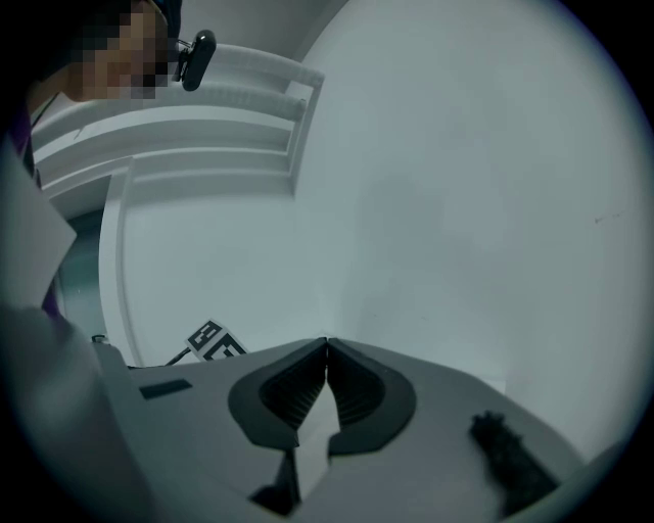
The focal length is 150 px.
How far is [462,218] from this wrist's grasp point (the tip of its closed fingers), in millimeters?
356

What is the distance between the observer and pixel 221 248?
640 mm

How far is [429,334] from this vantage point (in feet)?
1.123

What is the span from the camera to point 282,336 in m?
0.719

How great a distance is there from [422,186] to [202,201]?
2.980 ft

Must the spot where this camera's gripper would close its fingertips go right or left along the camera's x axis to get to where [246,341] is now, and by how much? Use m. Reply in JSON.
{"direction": "left", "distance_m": 0.369}

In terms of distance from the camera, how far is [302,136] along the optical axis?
0.730 m

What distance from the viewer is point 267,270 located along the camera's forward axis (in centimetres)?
74.5

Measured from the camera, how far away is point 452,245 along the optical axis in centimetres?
28.4

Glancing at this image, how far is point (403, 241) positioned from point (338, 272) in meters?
0.309

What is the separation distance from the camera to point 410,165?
0.327 metres

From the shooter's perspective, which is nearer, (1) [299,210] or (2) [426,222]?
(2) [426,222]

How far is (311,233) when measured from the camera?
0.778m

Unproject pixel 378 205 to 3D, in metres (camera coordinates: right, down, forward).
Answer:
(0.151, -0.165, 0.430)

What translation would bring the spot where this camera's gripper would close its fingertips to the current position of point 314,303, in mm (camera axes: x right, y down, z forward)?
(-69, 187, 741)

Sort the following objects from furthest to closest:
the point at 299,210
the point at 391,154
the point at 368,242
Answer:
the point at 299,210 → the point at 368,242 → the point at 391,154

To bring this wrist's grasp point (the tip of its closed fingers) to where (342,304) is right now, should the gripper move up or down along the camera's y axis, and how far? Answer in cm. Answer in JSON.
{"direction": "down", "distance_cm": 13.3}

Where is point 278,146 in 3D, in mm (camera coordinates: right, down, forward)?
(-346, -806, 909)

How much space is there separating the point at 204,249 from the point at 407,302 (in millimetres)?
827

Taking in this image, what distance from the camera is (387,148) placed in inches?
14.40

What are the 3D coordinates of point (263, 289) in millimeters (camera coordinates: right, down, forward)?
(-316, 139, 716)

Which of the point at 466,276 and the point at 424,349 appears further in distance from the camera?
the point at 424,349

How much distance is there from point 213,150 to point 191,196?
341 mm

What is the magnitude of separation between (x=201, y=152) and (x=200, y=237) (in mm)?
533

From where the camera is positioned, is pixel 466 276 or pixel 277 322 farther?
pixel 277 322

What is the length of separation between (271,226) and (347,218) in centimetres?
45.8

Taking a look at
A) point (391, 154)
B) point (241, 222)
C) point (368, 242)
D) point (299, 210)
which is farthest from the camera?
point (299, 210)
